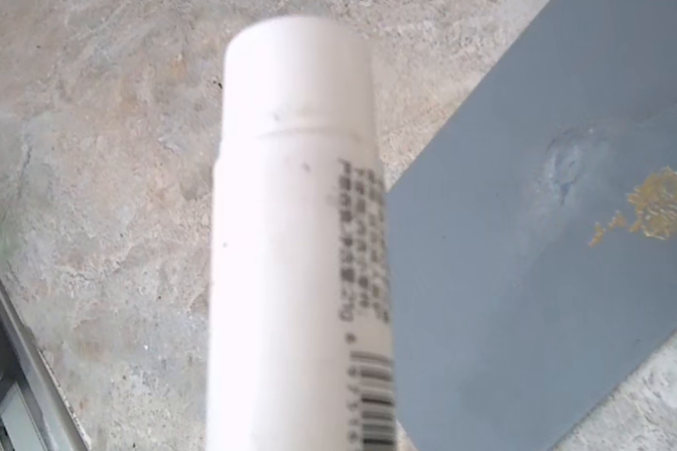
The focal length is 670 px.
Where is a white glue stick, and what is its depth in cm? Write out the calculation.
Position in the image: (292, 286)
Edge pixels: (206, 386), (392, 386)
Span in pixels = 392 - 206 = 186 px
Physical span ≈ 2.3 cm
Depth = focal length × physical span / span in pixels = 670 × 2.3 / 186 = 8.3 cm
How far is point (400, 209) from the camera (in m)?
0.28
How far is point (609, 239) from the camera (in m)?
0.23
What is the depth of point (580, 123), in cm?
24.5
